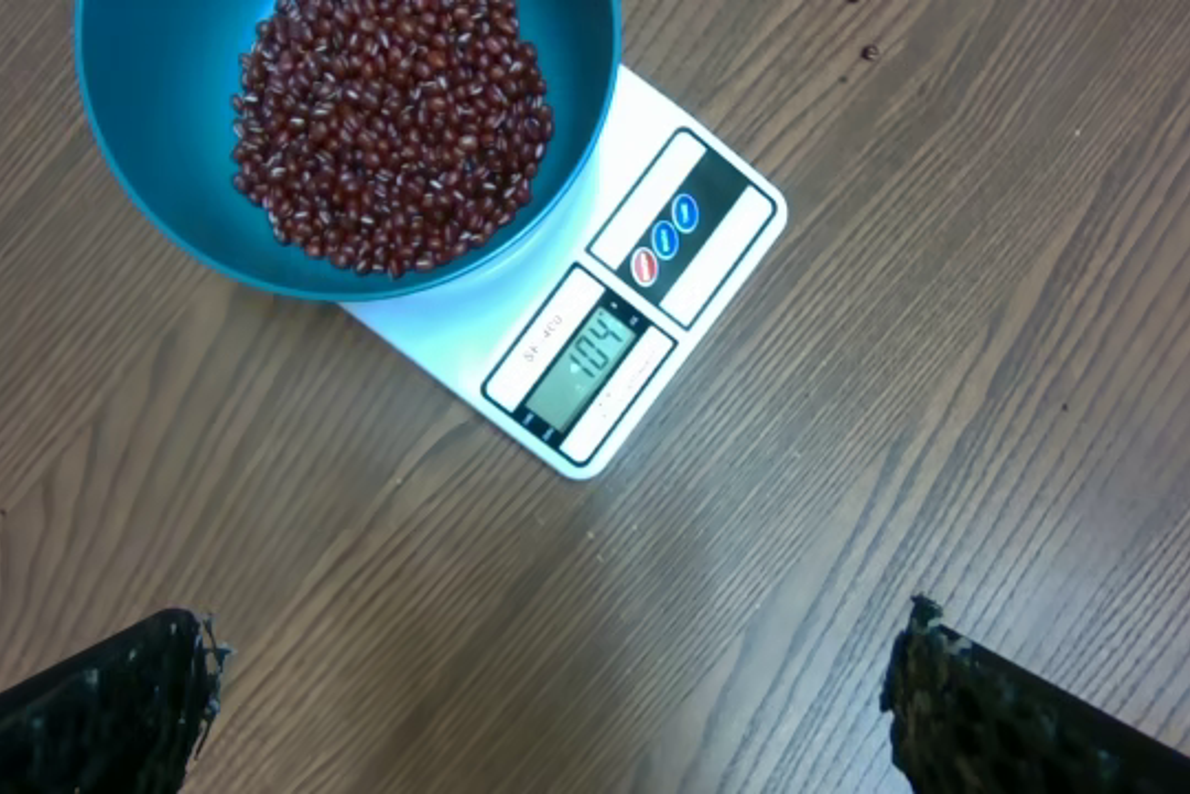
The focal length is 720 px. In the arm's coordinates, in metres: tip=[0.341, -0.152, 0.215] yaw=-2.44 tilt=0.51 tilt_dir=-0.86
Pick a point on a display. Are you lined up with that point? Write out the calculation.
Display: pixel (587, 362)
Where the gripper would land: (557, 502)
Gap right in the image ≈ 0.012 m
Gap up in the image ≈ 0.059 m
Image right, in the arm's axes = (cos(yaw), sin(yaw)) = (cos(-2.44), sin(-2.44)) = (-0.764, -0.645)
Image up, in the arm's axes = (-sin(yaw), cos(yaw)) = (0.645, -0.764)
Move = gap right × image right + gap up × image up = 0.012 × (-0.764, -0.645) + 0.059 × (0.645, -0.764) = (0.029, -0.053) m
Goal = tip + move = (0.341, -0.152) + (0.029, -0.053) = (0.370, -0.205) m
Distance to move = √(0.029² + (-0.053)²) = 0.060 m
Lined up (within 0.02 m)? 0.060 ≥ 0.02, so no
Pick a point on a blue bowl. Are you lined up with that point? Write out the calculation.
Blue bowl: pixel (161, 47)
Where the gripper would land: (557, 502)
Gap right in the image ≈ -0.139 m
Gap up in the image ≈ 0.164 m
Image right, in the arm's axes = (cos(yaw), sin(yaw)) = (cos(-2.44), sin(-2.44)) = (-0.764, -0.645)
Image up, in the arm's axes = (-sin(yaw), cos(yaw)) = (0.645, -0.764)
Move = gap right × image right + gap up × image up = -0.139 × (-0.764, -0.645) + 0.164 × (0.645, -0.764) = (0.212, -0.036) m
Goal = tip + move = (0.341, -0.152) + (0.212, -0.036) = (0.553, -0.188) m
Distance to move = √(0.212² + (-0.036)²) = 0.215 m
Lined up (within 0.02 m)? 0.215 ≥ 0.02, so no
